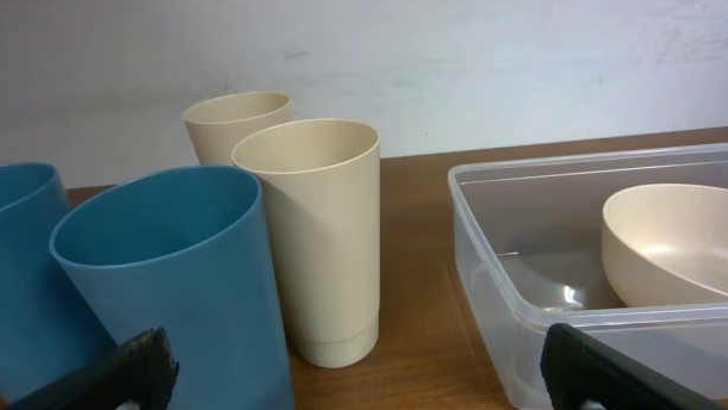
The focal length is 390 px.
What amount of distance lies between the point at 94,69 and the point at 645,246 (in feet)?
2.371

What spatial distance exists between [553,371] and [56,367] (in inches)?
11.30

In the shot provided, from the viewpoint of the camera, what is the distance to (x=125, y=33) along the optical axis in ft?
1.763

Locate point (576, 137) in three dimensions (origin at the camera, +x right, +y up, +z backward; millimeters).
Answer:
(361, 114, -656)

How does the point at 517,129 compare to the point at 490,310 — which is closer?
the point at 490,310

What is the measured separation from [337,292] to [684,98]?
704mm

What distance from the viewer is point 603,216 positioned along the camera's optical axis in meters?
0.315

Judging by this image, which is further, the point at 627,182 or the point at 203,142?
the point at 627,182

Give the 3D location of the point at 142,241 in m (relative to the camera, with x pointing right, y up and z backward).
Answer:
(-0.135, -0.022, -0.233)

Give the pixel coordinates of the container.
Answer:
(503, 268)

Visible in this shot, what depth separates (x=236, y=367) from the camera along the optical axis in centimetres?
19.5

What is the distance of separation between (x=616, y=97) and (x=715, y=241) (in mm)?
360

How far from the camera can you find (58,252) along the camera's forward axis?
172 millimetres

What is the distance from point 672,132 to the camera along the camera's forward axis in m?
0.655

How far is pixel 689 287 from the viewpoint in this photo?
0.245m

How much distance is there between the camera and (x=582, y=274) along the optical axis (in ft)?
1.179

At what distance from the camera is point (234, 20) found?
21.32 inches

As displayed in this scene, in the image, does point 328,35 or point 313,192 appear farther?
point 328,35
